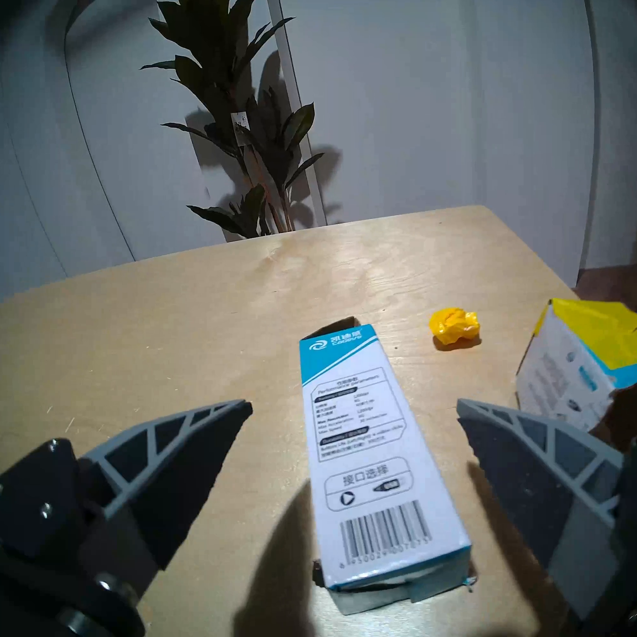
**Going by the picture, should the crumpled yellow paper ball be shifted right or left to make it more off-centre?**
Right

**Which thirds line could the crumpled yellow paper ball reach without crossing the centre of the frame: right or left?**
Right

